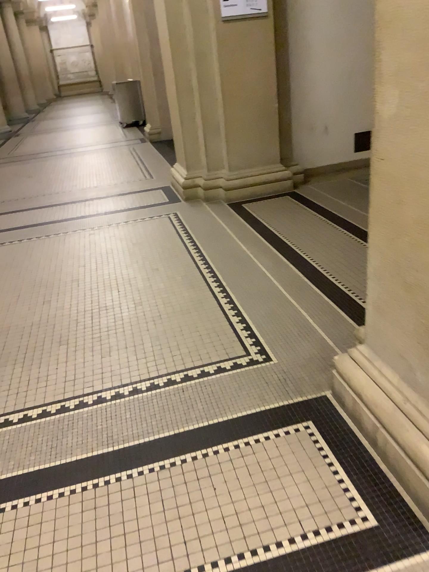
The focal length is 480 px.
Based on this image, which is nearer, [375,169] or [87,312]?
[375,169]

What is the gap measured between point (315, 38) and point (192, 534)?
4.60m

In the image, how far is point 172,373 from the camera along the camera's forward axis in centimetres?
224

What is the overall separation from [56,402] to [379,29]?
1896 millimetres

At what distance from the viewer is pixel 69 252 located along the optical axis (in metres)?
3.94

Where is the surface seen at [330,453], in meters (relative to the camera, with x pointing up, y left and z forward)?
(-0.62, -0.42, 1.70)

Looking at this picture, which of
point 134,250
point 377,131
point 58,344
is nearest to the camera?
point 377,131

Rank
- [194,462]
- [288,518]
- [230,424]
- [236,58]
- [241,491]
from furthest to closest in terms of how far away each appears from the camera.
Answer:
1. [236,58]
2. [230,424]
3. [194,462]
4. [241,491]
5. [288,518]

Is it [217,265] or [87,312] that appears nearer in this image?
[87,312]

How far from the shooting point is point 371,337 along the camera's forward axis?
1747mm

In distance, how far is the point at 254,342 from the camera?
2.41 metres

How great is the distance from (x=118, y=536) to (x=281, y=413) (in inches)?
29.9

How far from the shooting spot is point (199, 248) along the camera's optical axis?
3689 mm

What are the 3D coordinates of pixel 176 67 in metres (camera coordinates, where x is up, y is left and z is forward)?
(2.06, 0.36, 4.62)

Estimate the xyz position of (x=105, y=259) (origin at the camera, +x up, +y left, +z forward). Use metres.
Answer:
(0.16, 0.85, 3.71)

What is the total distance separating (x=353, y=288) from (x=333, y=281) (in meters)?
0.15

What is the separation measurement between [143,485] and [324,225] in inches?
106

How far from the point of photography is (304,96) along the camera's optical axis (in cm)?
483

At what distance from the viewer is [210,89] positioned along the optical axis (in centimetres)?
455

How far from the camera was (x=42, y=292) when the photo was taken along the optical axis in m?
3.26

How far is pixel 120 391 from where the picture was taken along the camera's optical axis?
2.16 metres

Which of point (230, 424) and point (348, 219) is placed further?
point (348, 219)

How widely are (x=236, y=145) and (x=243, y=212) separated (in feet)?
2.51
